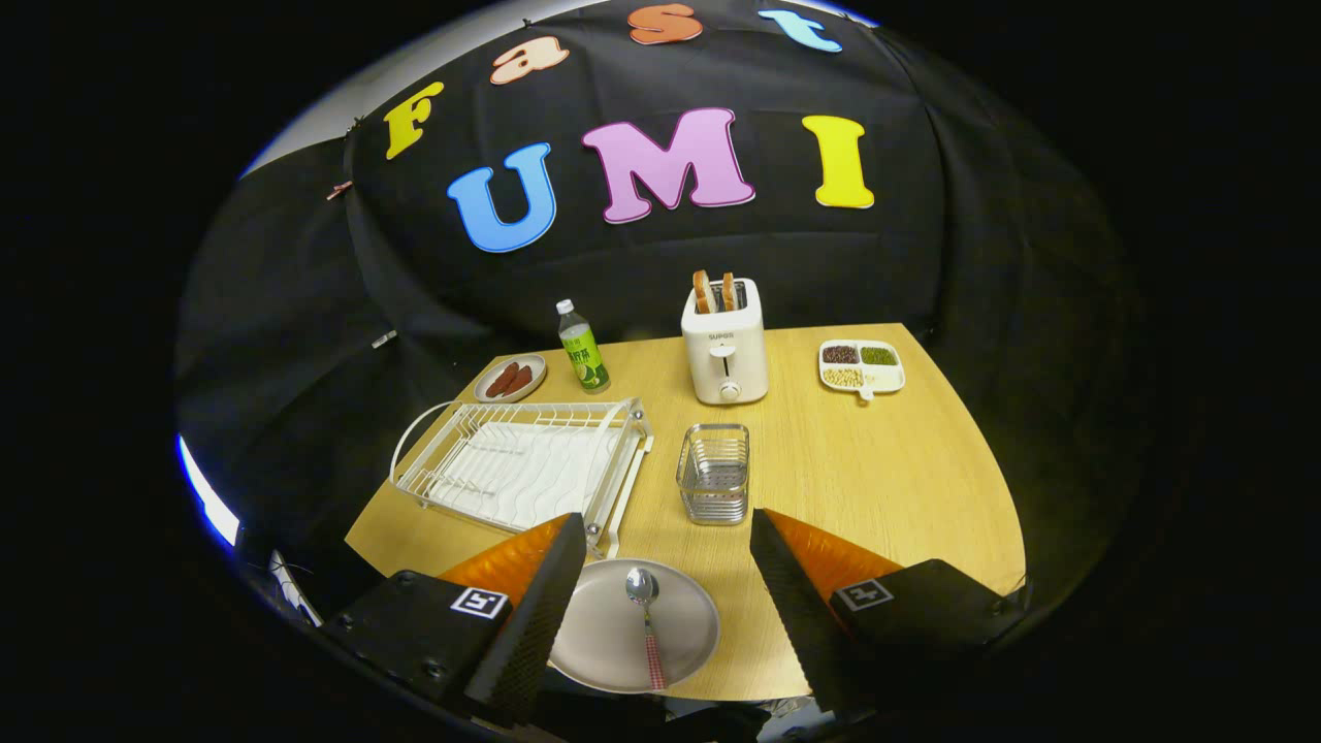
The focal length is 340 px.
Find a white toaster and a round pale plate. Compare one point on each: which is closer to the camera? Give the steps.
White toaster: at (722, 333), depth ≈ 46.0 cm
Round pale plate: at (529, 359), depth ≈ 84.0 cm
Depths: 46.0 < 84.0
Answer: white toaster
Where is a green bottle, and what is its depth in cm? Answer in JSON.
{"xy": [575, 331], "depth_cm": 58.9}
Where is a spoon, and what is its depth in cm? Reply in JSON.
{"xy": [640, 584], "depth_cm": 28.2}
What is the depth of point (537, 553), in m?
0.099
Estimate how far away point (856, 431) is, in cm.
41.9
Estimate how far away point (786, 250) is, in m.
0.698
